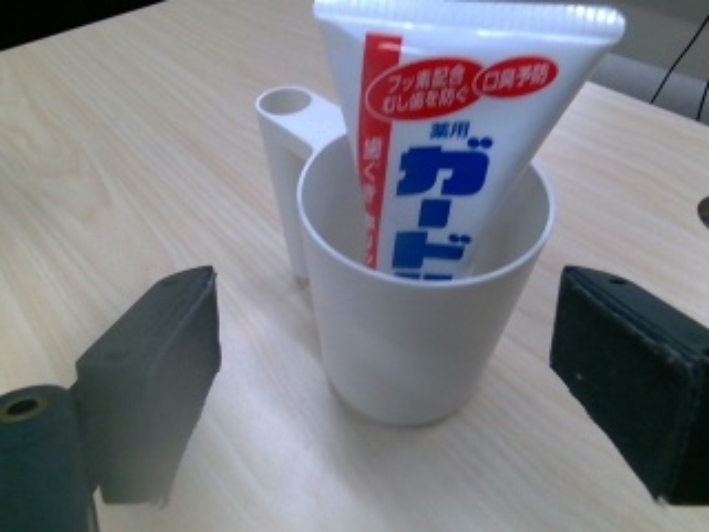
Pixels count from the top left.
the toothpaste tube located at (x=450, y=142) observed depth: 106 mm
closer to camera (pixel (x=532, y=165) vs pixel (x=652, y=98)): pixel (x=532, y=165)
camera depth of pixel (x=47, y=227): 279 mm
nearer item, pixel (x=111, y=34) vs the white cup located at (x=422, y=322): the white cup located at (x=422, y=322)
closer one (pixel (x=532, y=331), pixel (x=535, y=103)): pixel (x=535, y=103)
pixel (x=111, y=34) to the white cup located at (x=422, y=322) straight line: 485 mm
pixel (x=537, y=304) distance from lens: 237 mm
